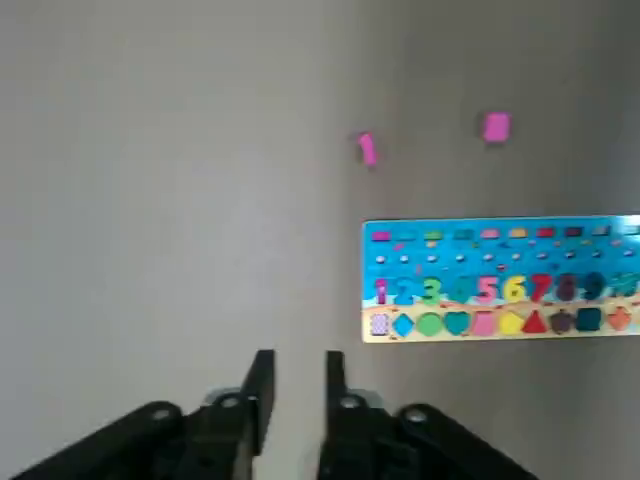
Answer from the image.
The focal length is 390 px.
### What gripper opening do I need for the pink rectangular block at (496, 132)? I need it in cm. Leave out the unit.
3.3

